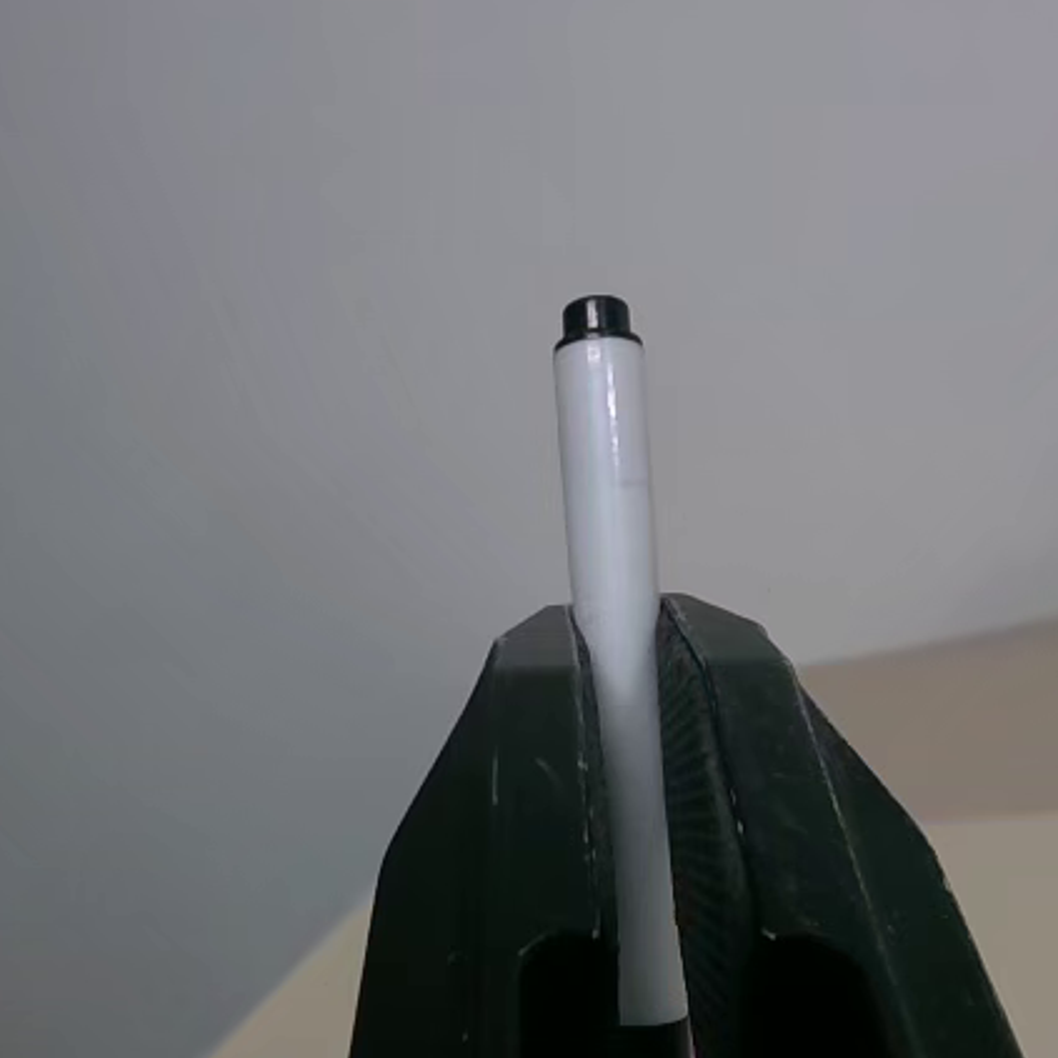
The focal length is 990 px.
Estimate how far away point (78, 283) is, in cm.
75.0
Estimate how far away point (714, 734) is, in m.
0.070
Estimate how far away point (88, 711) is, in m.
0.815
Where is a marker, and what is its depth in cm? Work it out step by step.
Location: (616, 671)
Edge pixels: (594, 299), (642, 1025)
Span in the image = sqrt((642 - 594)**2 + (1025 - 299)**2) = 728 px
Real span ~ 6.9 cm
Distance from the camera = focal length * real span / span in the image = 990 * 6.9 / 728 = 9.4 cm
